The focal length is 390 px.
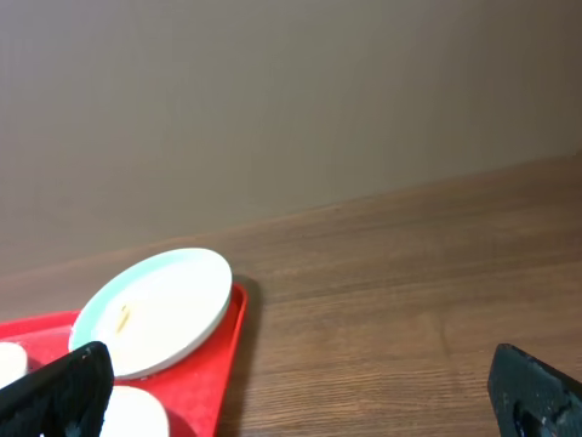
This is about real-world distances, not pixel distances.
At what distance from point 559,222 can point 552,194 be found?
0.073m

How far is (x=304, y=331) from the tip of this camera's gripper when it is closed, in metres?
0.296

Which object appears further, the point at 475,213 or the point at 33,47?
the point at 33,47

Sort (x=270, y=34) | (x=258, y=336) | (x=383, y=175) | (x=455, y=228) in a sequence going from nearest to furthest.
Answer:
(x=258, y=336) → (x=455, y=228) → (x=270, y=34) → (x=383, y=175)

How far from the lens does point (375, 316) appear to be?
1.231 feet

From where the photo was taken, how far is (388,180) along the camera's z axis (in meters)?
0.612

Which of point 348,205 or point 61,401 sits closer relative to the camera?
point 61,401

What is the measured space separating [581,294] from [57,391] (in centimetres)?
39.3

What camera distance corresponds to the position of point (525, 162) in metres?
0.587

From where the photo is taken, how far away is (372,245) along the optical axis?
0.489 m

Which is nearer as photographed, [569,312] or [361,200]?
[569,312]

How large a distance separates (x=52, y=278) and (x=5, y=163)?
20.0cm

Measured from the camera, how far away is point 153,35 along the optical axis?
1.775ft

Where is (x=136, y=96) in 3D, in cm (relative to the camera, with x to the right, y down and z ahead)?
(-22.6, -17.8, 57.9)

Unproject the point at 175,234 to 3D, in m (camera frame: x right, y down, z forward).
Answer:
(-0.197, 0.028, 0.676)

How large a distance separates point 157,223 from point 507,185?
1.796 ft

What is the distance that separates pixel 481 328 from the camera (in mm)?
327

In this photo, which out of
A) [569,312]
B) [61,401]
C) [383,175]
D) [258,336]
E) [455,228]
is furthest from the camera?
[383,175]

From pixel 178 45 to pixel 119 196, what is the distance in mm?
261

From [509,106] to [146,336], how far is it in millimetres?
567

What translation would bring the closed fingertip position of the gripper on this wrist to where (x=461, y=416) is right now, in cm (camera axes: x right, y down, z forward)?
(11.4, 10.1, 16.8)

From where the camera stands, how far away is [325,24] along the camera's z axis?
0.522 metres

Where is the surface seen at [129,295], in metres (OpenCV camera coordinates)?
(-0.197, 0.094, 0.484)

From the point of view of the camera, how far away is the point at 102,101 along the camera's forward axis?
1.920 ft

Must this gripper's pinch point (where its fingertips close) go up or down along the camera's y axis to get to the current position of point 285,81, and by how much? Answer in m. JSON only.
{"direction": "up", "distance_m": 0.228}

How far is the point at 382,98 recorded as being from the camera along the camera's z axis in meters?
0.561

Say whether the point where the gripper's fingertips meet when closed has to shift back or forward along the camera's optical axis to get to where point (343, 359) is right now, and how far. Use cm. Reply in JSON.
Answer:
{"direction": "forward", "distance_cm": 24.2}
